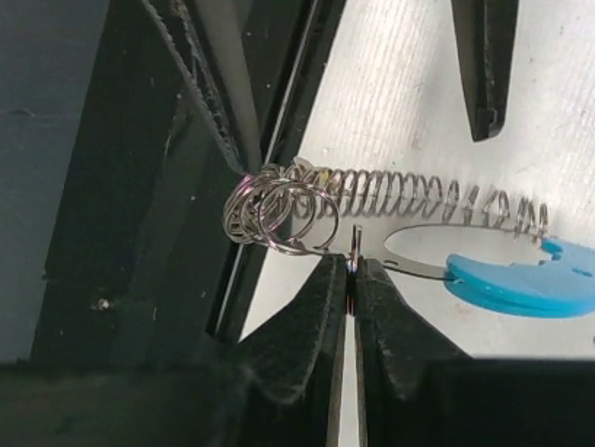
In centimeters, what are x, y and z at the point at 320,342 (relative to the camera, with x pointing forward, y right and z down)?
(9.0, 0.4, 1.8)

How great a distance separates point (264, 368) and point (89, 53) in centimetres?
37.7

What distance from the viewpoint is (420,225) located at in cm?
32.3

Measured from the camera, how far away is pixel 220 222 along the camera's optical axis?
15.01 inches

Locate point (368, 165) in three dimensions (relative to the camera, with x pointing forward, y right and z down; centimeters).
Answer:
(34.2, 4.3, -3.5)

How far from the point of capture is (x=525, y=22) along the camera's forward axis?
0.984ft

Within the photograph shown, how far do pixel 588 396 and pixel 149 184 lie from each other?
385 millimetres

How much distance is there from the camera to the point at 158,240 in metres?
0.399

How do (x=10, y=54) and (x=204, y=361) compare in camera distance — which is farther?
(x=10, y=54)

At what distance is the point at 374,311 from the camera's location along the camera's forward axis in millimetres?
104

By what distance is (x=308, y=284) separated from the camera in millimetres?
124

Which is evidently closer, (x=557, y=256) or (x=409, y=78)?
(x=557, y=256)

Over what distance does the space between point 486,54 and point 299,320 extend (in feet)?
0.211

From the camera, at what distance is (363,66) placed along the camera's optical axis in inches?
13.25

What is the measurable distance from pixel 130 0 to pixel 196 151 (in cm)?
11.0

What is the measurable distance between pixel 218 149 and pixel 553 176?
20.6 cm

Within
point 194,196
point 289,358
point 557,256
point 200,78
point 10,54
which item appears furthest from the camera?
point 10,54

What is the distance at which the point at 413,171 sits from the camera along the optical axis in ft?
1.089

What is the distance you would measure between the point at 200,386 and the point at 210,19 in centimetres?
10.1

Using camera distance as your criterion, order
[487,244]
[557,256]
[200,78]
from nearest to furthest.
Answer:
[200,78]
[557,256]
[487,244]

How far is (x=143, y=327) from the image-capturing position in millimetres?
410

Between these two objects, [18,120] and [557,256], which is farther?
[18,120]

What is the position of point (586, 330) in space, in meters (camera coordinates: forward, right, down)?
(0.305, 0.161, 0.060)
